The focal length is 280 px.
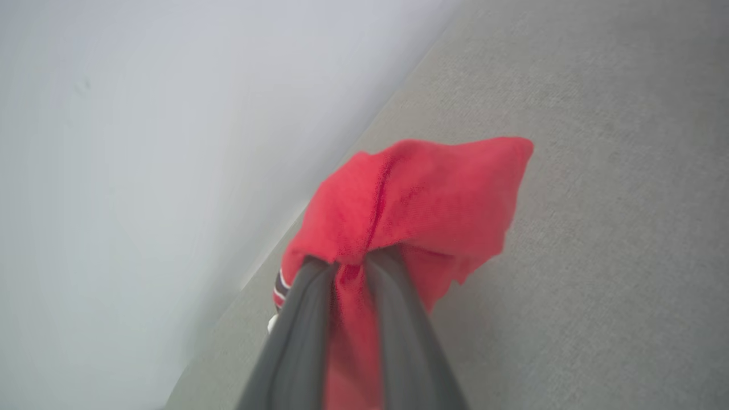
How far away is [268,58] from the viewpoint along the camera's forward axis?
42.7cm

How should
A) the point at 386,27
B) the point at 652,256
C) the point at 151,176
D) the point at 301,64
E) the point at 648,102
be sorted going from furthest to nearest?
the point at 386,27, the point at 301,64, the point at 151,176, the point at 648,102, the point at 652,256

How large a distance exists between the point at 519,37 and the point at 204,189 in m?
0.53

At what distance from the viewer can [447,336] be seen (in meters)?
0.26

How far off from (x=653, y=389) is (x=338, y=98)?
0.57 m

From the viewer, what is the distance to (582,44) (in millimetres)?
324

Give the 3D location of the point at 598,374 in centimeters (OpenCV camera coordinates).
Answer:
(18.9, 14.2, 21.0)

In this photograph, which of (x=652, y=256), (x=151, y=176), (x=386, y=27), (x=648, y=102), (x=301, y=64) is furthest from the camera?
(x=386, y=27)

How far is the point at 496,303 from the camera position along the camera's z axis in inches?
10.02

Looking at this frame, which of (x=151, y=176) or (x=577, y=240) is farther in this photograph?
(x=151, y=176)

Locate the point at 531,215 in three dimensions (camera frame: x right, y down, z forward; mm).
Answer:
(167, 18, 272)

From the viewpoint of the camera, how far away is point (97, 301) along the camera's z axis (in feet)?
1.41

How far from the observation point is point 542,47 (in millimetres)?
345

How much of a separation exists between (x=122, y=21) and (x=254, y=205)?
1.096ft

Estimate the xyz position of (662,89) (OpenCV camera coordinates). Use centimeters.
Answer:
(31.2, -11.2, 26.9)

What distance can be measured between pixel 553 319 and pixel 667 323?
84mm

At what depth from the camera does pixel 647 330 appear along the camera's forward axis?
20.9cm

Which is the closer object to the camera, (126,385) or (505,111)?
(505,111)

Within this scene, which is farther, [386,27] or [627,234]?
[386,27]

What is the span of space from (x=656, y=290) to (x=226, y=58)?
0.54 m

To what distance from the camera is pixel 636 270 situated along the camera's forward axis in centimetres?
22.5

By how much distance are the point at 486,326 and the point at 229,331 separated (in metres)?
0.33

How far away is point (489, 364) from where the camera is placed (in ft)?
0.78
